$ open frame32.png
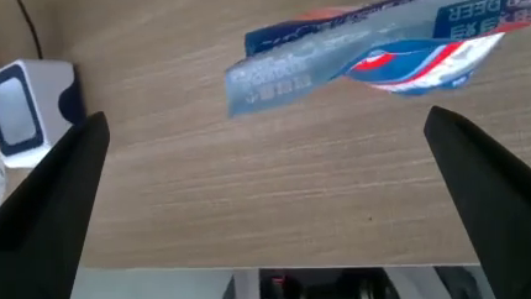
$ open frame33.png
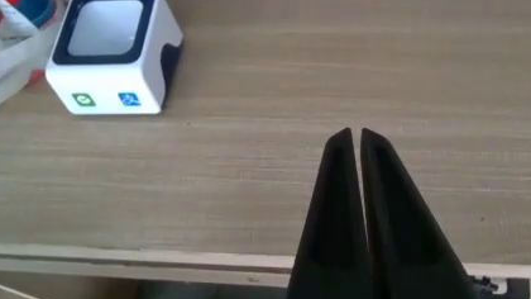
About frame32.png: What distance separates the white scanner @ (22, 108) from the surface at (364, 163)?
Approx. 34.8cm
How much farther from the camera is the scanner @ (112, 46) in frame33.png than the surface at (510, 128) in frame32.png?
13.6cm
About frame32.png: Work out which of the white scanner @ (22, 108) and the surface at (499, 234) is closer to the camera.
The surface at (499, 234)
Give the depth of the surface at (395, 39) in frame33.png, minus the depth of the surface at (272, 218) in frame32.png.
8.9cm
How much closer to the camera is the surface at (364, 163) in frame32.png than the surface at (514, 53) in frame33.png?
9.2cm
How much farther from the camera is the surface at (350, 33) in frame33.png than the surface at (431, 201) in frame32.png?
14.8cm
